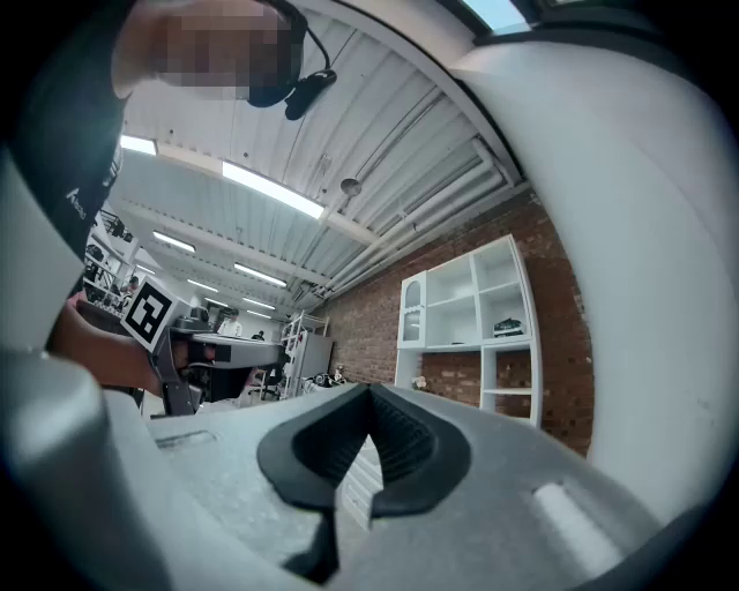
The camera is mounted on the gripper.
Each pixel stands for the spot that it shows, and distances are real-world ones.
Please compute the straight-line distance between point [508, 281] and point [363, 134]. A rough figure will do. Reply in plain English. distance from point [508, 281] to point [363, 134] is roughly 1.8 metres
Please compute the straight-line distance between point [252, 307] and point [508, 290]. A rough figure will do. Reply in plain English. distance from point [252, 307] to point [508, 290] is roughly 6.8 metres
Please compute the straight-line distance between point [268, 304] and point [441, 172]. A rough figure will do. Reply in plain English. distance from point [268, 304] to point [441, 172] is roughly 5.8 metres
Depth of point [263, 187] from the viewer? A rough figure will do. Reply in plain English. Point [263, 187] appears at a camera distance of 1.5 metres.
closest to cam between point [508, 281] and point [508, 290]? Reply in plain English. Point [508, 281] and point [508, 290] differ in depth, and the closer of them is point [508, 290].
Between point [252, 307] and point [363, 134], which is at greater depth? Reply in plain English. For point [252, 307] versus point [363, 134], the deeper object is point [252, 307].
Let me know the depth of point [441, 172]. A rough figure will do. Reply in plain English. The distance between the camera and point [441, 172] comes out to 1.6 metres.
